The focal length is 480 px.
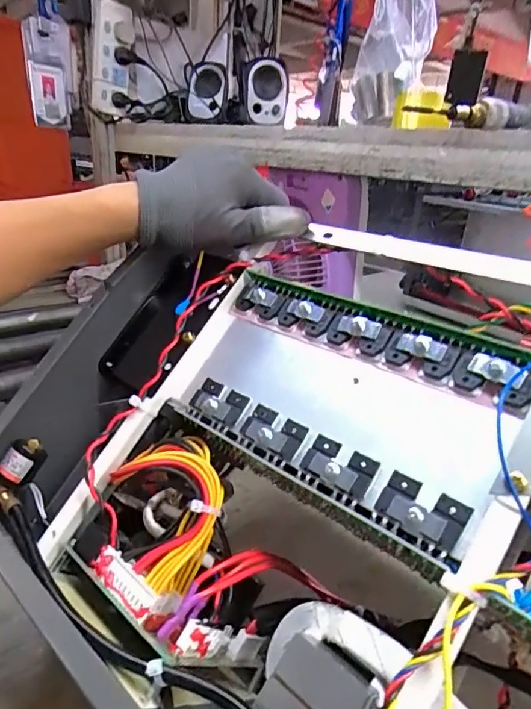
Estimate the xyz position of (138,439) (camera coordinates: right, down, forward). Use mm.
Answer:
(-87, 58, 323)

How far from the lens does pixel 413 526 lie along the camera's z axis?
22.0 centimetres

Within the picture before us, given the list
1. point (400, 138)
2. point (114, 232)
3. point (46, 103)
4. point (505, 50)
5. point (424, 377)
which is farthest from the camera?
point (505, 50)

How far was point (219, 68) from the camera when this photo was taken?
98.3 centimetres

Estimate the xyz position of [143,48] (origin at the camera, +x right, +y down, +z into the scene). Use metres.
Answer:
(-0.271, -0.677, 1.069)

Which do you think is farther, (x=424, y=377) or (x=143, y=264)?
(x=143, y=264)

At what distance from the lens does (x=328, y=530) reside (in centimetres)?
50.2

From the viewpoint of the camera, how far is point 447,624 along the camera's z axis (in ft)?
0.626

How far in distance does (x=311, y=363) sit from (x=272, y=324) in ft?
0.247

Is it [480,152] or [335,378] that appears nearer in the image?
[335,378]

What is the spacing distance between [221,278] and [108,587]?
21.0cm

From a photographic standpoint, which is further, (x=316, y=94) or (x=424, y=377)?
(x=316, y=94)

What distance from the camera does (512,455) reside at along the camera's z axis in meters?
0.219

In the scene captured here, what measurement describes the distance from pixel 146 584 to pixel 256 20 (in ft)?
4.836

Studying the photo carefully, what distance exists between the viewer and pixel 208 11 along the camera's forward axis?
46.50 inches

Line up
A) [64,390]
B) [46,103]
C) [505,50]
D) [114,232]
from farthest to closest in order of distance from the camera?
[505,50] > [46,103] > [64,390] > [114,232]

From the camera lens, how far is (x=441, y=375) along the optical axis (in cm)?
25.8

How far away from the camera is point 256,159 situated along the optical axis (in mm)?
763

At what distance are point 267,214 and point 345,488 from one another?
0.633ft

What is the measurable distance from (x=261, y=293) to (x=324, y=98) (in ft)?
4.915

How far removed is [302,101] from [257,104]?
0.852 metres

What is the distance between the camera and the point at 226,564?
0.276 meters

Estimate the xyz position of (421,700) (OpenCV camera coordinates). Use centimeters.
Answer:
(6.0, 13.5, 18.5)
